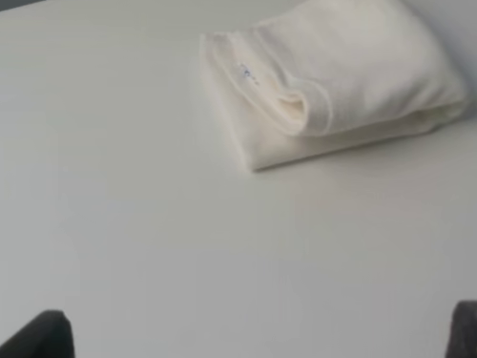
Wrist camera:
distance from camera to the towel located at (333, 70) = 50 cm
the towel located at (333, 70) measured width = 19 cm
